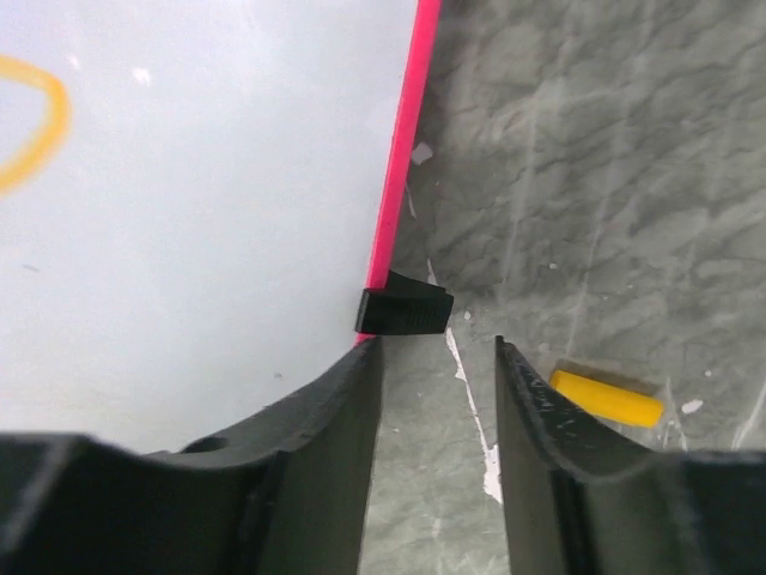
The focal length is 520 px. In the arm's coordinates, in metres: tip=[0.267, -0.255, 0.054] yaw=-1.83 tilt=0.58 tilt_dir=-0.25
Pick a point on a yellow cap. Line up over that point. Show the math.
Yellow cap: at (605, 400)
Going straight down, the gripper lands at: (442, 324)
Error right in the picture ≈ 0.061 m
Error up in the picture ≈ -0.036 m
Picture right, in the arm's axes = (cos(yaw), sin(yaw)) = (cos(-1.83), sin(-1.83)) = (-0.256, -0.967)
Picture up, in the arm's axes = (-sin(yaw), cos(yaw)) = (0.967, -0.256)
Move = error right × picture right + error up × picture up = 0.061 × (-0.256, -0.967) + (-0.036) × (0.967, -0.256) = (-0.050, -0.050) m
Target = tip + move = (0.267, -0.255) + (-0.050, -0.050) = (0.217, -0.305) m
Distance to move = √((-0.050)² + (-0.050)²) = 0.071 m
Lined up already (within 0.02 m)? 0.071 ≥ 0.02, so no
